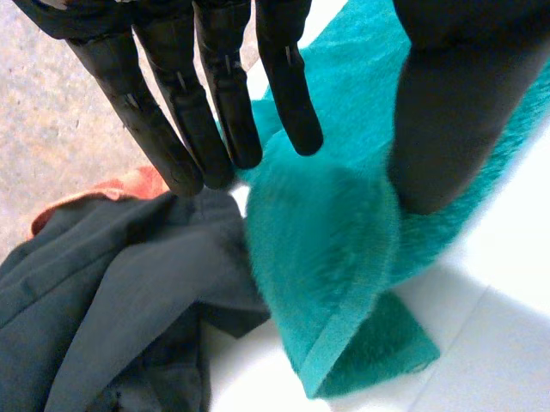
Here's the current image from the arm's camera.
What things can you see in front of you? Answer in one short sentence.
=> I can see a teal towel, a dark garment and a bit of orange cloth on a white surface, with black gripper fingers above them.
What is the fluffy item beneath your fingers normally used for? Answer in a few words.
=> Drying things off.
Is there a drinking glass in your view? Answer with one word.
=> No
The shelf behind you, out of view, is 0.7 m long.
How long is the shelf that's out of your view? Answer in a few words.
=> 0.7 m
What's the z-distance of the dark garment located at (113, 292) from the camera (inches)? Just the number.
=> 7.3
